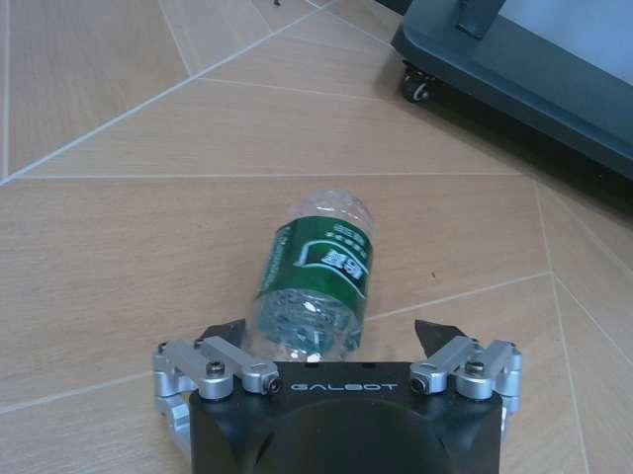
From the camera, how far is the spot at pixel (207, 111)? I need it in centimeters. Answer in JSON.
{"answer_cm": 34.8}
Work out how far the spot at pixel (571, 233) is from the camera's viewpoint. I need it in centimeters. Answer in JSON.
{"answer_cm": 44.4}
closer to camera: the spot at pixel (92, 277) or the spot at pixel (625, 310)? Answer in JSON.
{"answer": "spot at pixel (92, 277)"}
